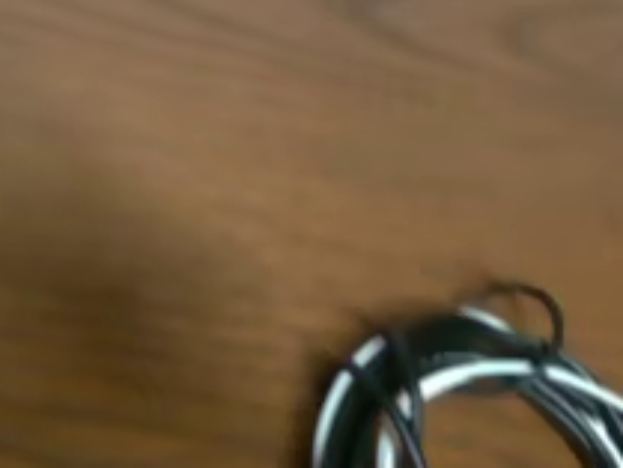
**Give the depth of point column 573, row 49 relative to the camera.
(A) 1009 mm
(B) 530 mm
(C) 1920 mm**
B

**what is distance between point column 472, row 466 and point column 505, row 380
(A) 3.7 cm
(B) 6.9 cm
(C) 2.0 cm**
A

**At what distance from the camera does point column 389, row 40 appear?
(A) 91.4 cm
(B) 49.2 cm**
B

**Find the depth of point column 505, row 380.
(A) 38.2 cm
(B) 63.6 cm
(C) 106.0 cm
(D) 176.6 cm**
A

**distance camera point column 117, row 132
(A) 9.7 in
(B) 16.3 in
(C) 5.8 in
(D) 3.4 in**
B

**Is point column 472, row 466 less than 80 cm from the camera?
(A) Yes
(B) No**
A

